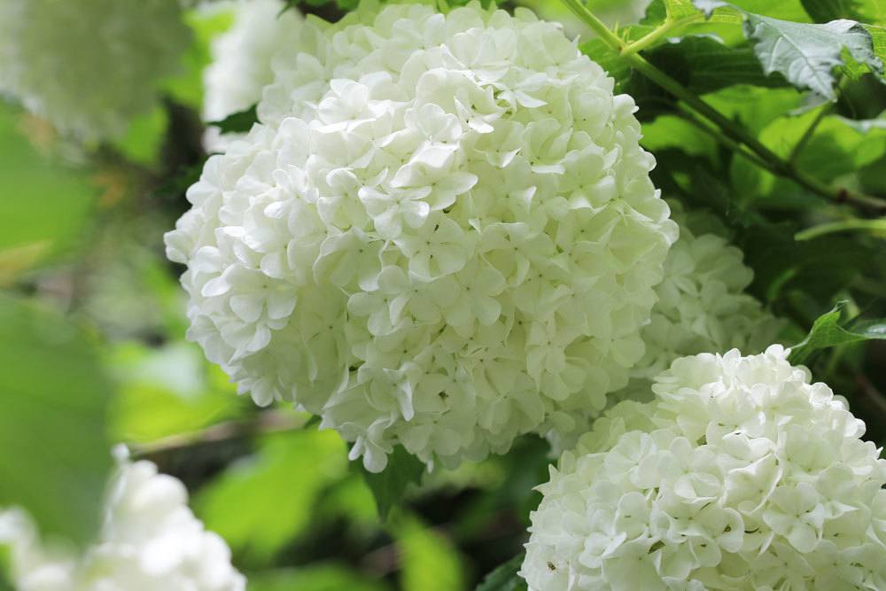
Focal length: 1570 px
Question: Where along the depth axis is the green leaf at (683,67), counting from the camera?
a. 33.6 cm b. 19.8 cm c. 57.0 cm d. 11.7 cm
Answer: a

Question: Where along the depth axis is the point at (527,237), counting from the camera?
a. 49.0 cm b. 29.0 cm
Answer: b

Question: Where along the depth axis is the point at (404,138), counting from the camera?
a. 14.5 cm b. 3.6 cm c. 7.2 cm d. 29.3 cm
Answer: d

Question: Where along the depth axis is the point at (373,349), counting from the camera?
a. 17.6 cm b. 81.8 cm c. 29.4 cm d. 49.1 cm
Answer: c

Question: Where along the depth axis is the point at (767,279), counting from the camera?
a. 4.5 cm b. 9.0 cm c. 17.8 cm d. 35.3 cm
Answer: d

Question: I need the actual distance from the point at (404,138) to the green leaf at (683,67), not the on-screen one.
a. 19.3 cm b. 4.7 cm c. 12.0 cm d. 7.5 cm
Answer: d

